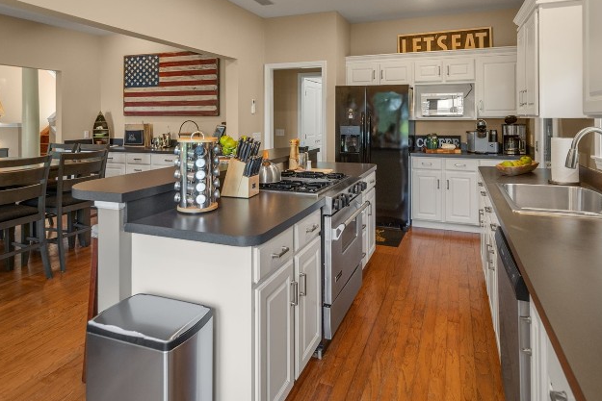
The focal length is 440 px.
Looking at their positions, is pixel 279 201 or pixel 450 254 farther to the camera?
pixel 450 254

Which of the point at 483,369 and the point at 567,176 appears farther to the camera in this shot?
the point at 567,176

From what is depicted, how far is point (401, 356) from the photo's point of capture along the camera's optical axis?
2.47 m

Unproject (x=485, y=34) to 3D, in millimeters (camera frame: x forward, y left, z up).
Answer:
(5428, -2323, 2091)

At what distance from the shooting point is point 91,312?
2.08 meters

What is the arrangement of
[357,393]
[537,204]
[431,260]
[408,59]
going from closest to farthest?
[357,393], [537,204], [431,260], [408,59]

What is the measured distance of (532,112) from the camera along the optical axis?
3.15 m

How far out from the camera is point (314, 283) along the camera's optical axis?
7.52 ft

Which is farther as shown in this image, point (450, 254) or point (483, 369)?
point (450, 254)

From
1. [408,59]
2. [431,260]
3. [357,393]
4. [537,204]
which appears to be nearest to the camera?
[357,393]

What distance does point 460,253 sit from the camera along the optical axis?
4.48m

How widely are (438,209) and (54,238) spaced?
4.16 m

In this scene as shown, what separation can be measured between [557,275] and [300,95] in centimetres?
603

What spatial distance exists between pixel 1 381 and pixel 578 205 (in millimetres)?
3360

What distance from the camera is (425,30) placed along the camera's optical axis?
5812 mm

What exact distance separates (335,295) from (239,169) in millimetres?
929

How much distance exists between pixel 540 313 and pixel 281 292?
1.05 meters

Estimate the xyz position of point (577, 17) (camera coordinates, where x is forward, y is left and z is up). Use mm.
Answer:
(2809, -1805, 1194)

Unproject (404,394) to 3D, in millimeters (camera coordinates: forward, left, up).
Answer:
(2110, -499, -940)

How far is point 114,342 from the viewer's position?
1.49 meters

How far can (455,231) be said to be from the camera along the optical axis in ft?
17.7

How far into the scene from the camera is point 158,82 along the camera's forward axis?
21.9 ft

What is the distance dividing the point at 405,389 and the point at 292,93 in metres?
5.46
